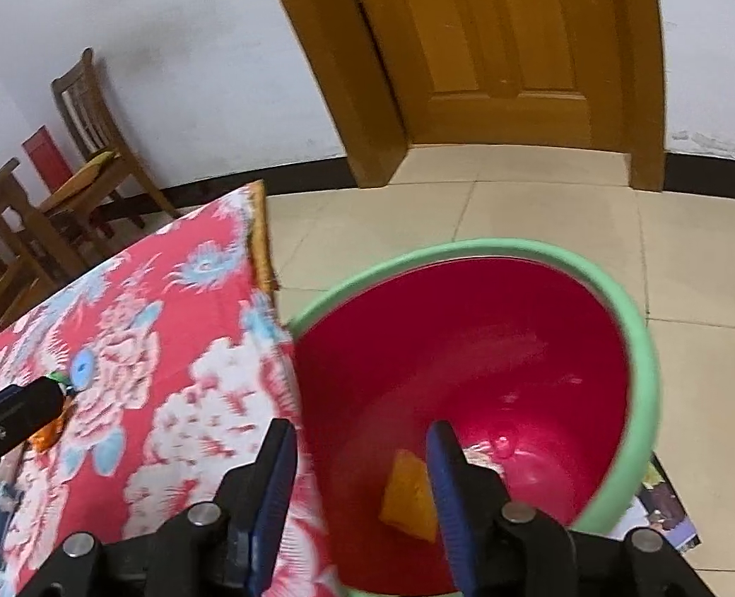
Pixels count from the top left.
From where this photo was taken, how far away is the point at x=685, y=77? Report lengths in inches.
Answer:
29.5 in
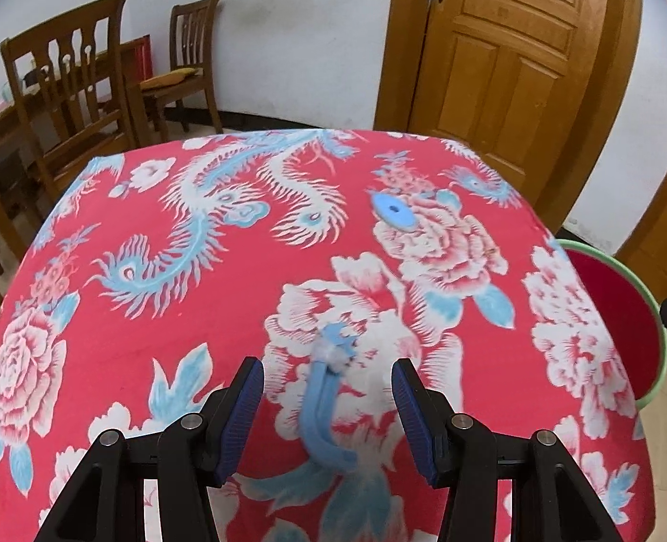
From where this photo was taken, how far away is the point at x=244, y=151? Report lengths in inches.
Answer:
12.2 in
